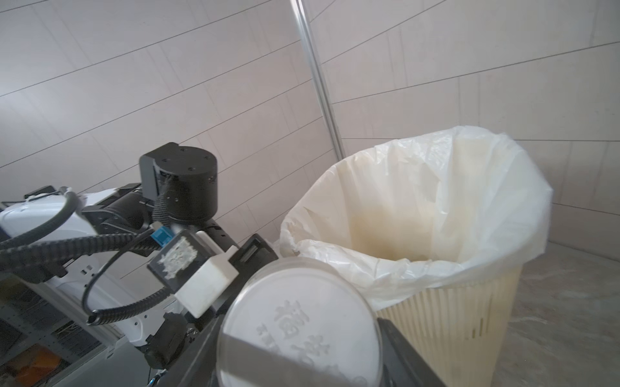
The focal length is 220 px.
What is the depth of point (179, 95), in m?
0.662
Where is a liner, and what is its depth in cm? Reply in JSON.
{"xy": [436, 202], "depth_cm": 34.2}
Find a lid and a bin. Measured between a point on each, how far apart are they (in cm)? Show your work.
Lid: at (299, 321), depth ≈ 8.3 cm
Bin: at (453, 335), depth ≈ 20.2 cm
Difference across the image ≈ 16.0 cm
Depth difference = 20.2 − 8.3 = 11.9 cm
Straight-line distance = √(difference across the image² + depth difference²) = √(16.0² + 11.9²) = 19.9 cm
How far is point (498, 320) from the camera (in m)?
0.198
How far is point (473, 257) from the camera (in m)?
0.151
